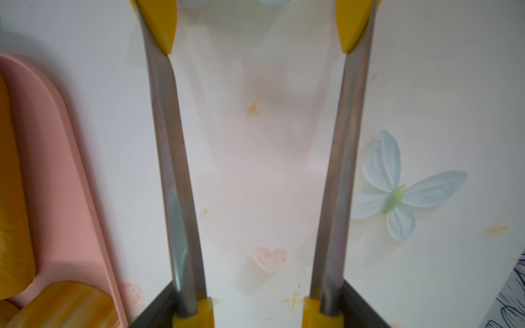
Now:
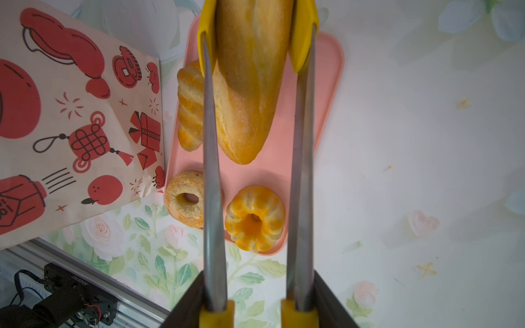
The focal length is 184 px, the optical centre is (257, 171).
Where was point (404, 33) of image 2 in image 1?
[135, 27]
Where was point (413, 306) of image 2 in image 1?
out of view
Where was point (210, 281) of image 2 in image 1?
moved
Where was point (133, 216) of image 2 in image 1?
out of view
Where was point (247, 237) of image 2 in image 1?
out of view
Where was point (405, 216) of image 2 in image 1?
[249, 258]
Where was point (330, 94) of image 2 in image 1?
[79, 144]
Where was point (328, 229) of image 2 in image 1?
hidden
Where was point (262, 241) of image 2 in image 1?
out of view
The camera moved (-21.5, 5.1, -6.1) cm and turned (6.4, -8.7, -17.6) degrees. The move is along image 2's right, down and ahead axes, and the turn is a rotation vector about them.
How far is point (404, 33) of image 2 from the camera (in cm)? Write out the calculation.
Match in image 1: (135, 27)
Lens distortion: small, but non-square pixels can throw off triangulation
Depth ≈ 22.2 cm
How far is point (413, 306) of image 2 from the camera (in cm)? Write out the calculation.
Match in image 1: out of view, so can't triangulate
Depth ≈ 27.3 cm
